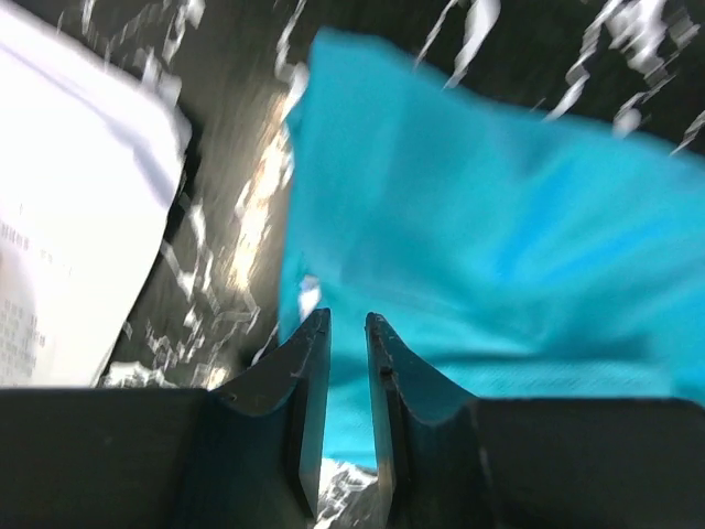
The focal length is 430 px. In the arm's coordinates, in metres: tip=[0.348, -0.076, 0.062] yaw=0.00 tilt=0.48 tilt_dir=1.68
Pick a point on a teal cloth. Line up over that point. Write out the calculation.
Teal cloth: pixel (527, 248)
Going straight down, the gripper lands at: (353, 291)
Gap right in the image ≈ 0.067 m
Gap up in the image ≈ 0.020 m
Image right, in the arm's axes = (cos(yaw), sin(yaw)) = (cos(0.00), sin(0.00)) = (1.000, 0.000)
Image up, in the arm's axes = (-sin(yaw), cos(yaw)) = (0.000, 1.000)
Move = gap right × image right + gap up × image up = 0.067 × (1.000, 0.000) + 0.020 × (0.000, 1.000) = (0.067, 0.020) m
Target = tip + move = (0.348, -0.076) + (0.067, 0.020) = (0.415, -0.056) m
Distance to move = √(0.067² + 0.020²) = 0.070 m
Lined up to begin with (within 0.02 m)? 0.070 ≥ 0.02, so no
